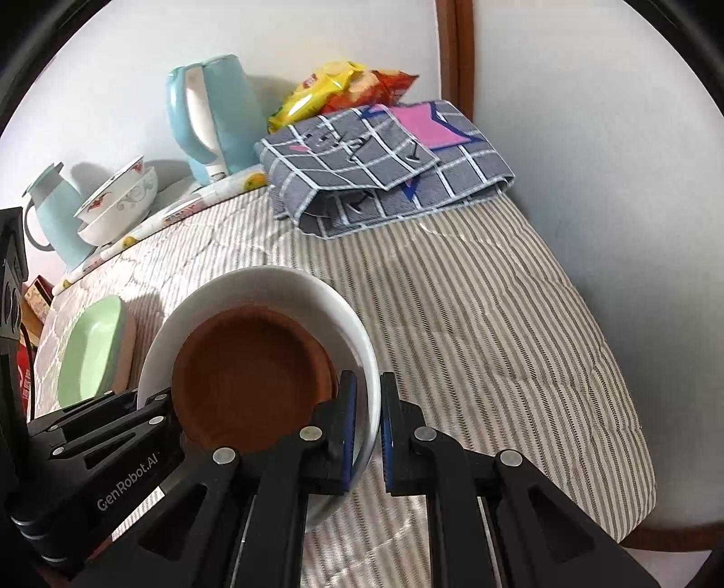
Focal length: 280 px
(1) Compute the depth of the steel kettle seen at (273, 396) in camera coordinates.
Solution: Not found
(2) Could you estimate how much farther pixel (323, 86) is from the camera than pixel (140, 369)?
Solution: ~10.8 centimeters
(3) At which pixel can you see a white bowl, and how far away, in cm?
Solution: (272, 283), 13.0 centimeters
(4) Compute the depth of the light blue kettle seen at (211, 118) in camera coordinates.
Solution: ~27.2 centimeters
